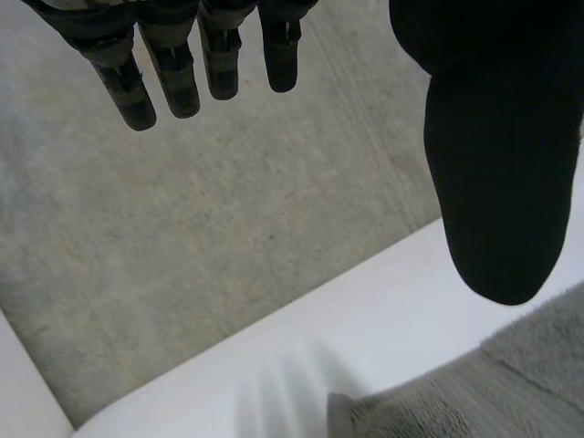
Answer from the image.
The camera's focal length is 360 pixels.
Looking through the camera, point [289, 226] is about 21.0 inches away.
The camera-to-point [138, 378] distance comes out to 19.3 inches.
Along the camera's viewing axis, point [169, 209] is 19.7 inches out.
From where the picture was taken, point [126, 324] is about 19.3 inches away.
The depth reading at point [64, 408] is 18.6 inches.
